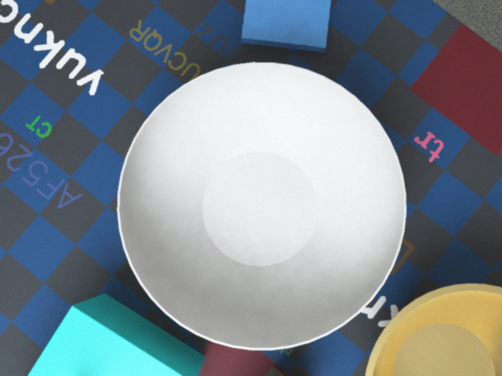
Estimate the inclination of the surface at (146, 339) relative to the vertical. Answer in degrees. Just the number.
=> 0
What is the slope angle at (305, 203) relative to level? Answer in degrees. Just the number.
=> 0
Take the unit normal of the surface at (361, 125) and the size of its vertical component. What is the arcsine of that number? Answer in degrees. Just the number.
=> 18
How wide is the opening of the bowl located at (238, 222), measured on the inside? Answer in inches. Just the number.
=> 7
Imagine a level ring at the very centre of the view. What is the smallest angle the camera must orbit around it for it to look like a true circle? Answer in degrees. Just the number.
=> 6
